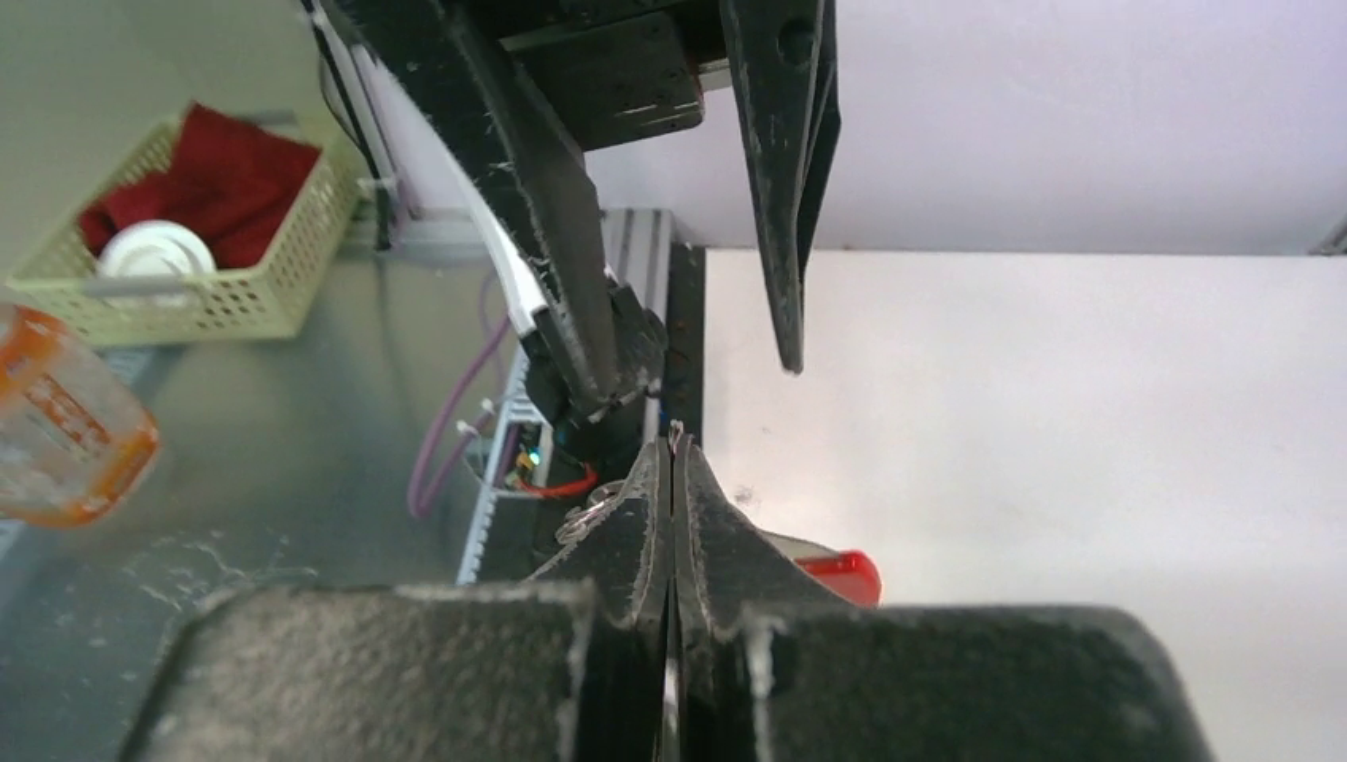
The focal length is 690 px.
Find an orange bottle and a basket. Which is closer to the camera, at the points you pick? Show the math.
Orange bottle: pixel (64, 429), depth ≈ 45.0 cm
Basket: pixel (207, 270), depth ≈ 61.2 cm
Compare the depths: 45.0 < 61.2
Closer to the camera: orange bottle
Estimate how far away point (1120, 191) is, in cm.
70.0
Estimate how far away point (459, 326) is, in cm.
63.4
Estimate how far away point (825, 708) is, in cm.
3.0
